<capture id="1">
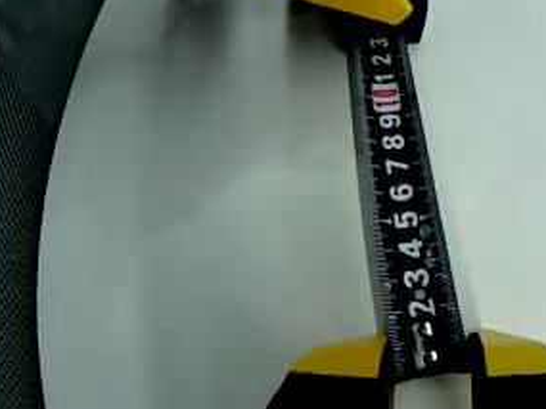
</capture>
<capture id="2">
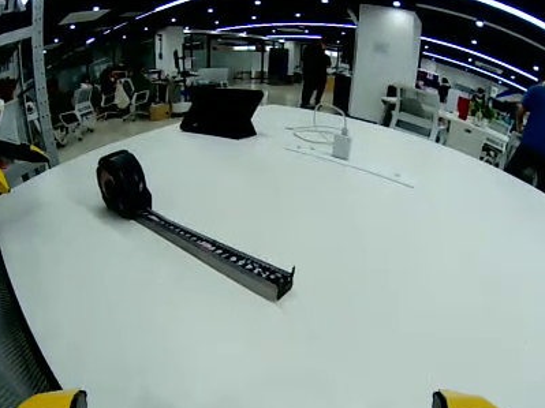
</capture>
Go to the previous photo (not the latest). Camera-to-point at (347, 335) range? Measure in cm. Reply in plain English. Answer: That's 13.4 centimeters.
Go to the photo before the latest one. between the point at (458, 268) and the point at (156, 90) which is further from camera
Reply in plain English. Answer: The point at (156, 90), by depth.
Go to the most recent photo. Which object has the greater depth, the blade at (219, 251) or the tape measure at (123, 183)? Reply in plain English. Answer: Probably the tape measure.
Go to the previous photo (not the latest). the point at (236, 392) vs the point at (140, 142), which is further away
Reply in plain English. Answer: The more distant is the point at (140, 142).
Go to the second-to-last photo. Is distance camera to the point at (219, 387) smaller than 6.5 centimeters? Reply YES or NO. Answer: NO.
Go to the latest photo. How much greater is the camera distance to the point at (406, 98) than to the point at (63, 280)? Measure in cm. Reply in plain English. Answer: 258.0 centimeters.
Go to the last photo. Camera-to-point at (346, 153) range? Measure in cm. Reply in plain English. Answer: Around 60.1 centimeters.
